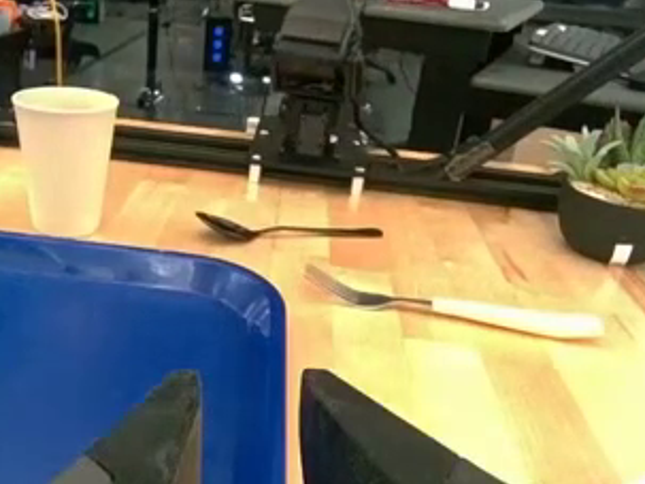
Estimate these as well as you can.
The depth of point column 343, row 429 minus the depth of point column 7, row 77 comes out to -219 centimeters.
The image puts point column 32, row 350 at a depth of 39 centimeters.
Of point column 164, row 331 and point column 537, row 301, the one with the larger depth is point column 537, row 301.
